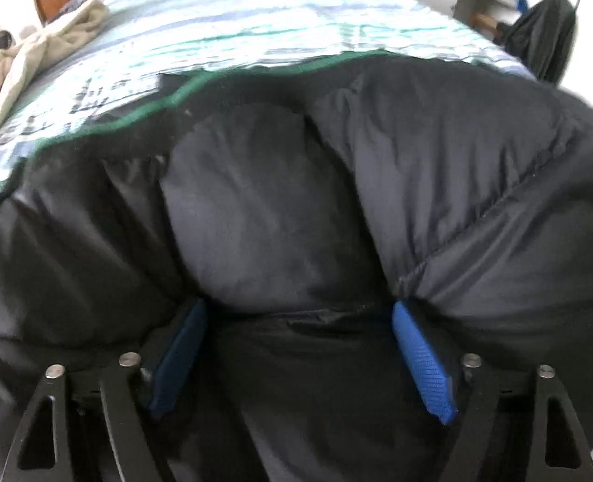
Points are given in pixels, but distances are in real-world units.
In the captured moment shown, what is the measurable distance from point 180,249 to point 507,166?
134 mm

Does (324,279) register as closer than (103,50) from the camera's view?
Yes

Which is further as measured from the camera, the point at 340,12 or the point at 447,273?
the point at 340,12

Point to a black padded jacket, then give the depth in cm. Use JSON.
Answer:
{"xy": [438, 179], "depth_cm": 9.6}

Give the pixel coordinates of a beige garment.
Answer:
(14,74)

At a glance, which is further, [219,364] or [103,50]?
[103,50]

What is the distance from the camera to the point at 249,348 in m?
0.105

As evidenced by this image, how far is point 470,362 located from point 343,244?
63mm

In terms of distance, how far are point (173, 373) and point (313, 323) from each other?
0.187 ft

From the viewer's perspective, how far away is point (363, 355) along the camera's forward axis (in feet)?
0.332

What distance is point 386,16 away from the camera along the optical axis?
0.455 meters

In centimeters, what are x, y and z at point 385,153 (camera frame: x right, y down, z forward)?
(3.6, -3.5, 10.6)

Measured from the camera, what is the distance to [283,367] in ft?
0.320

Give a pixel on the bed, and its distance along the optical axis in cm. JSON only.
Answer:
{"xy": [281, 18], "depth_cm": 41.3}

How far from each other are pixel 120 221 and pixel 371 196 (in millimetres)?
106

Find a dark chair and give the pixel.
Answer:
[544,37]

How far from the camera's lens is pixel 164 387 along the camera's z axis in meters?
0.063

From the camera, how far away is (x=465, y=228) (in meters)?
0.092

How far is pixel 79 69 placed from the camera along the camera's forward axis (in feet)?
1.105

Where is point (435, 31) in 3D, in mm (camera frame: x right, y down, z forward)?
(289, -429, 414)

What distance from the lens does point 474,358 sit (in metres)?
0.067
